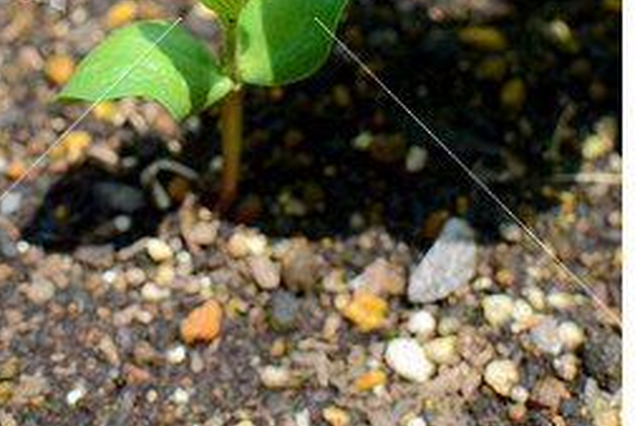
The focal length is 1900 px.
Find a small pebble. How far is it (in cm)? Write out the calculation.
Location: (444, 263)
Endpoints: (419, 303), (469, 228)
Apparent span = sqrt((469 - 419)**2 + (303 - 228)**2) = 90 px
Actual span ~ 1.3 cm
Distance = focal length * actual span / apparent span = 1900 * 1.3 / 90 = 27.4 cm
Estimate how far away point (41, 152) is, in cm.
29.7
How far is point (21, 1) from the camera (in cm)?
31.8
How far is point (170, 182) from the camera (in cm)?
29.3
